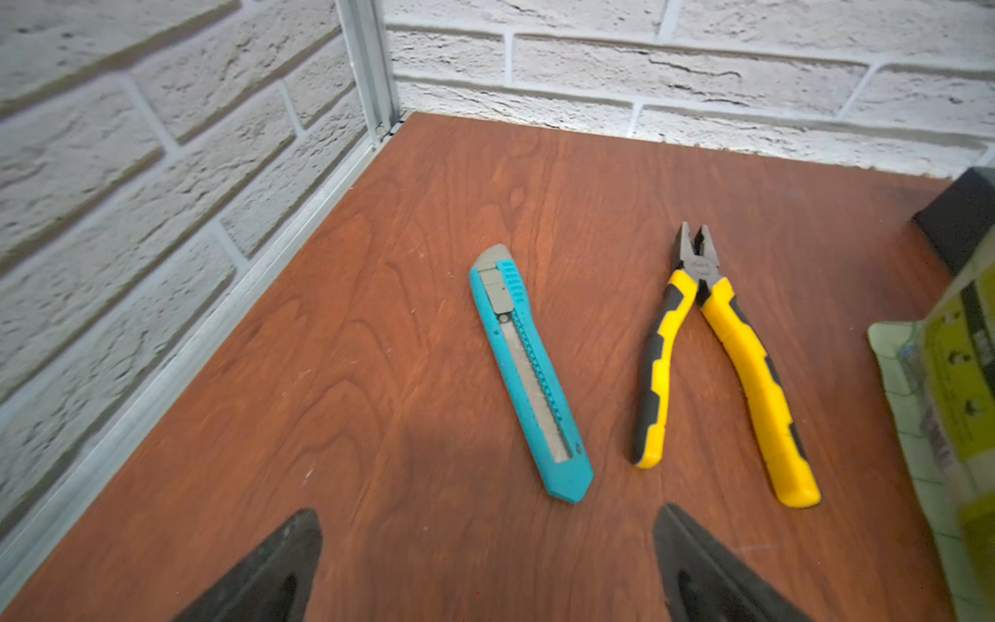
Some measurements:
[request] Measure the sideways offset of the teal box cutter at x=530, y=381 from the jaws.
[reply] right 2.2 cm
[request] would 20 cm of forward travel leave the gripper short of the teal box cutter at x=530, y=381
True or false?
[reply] false
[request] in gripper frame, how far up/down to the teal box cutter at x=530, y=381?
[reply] down 2.8 cm
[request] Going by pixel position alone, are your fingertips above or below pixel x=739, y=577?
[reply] above
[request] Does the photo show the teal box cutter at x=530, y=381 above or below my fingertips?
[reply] above
